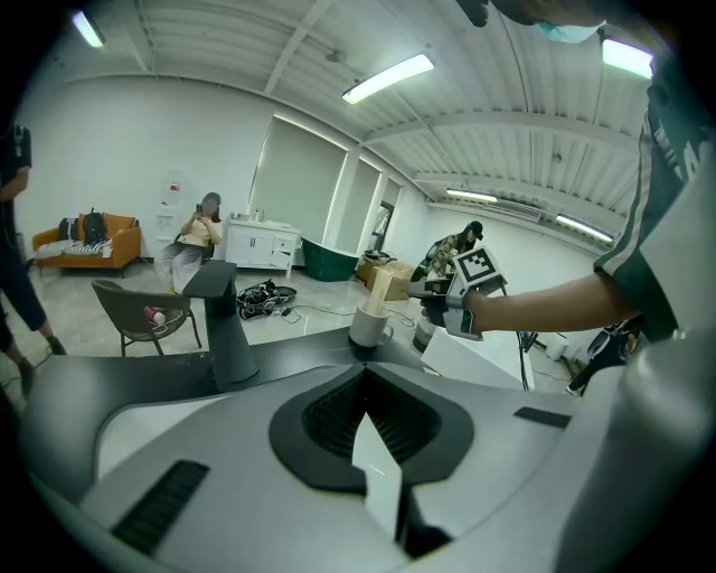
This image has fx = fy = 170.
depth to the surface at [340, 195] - 3.1 m
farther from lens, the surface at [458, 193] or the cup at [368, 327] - the surface at [458, 193]
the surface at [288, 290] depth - 2.1 m
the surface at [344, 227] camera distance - 3.6 m
